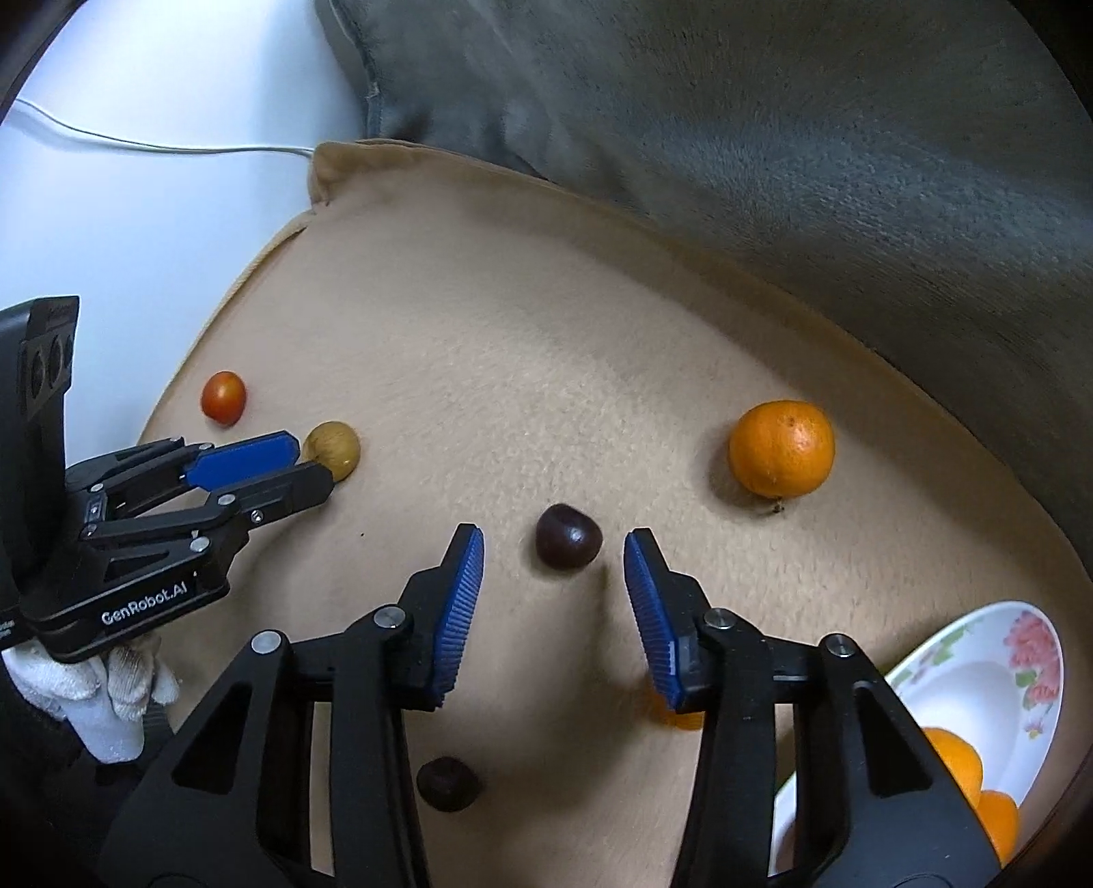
Prompt: Tell me whether the dark round fruit at (567,537) is left or right of the small yellow fruit at (332,445) in the image.
Response: right

Prompt: With the gripper camera view in mind, would the dark round fruit at (567,537) be wider than 0.06m? Yes or no?
Response: no

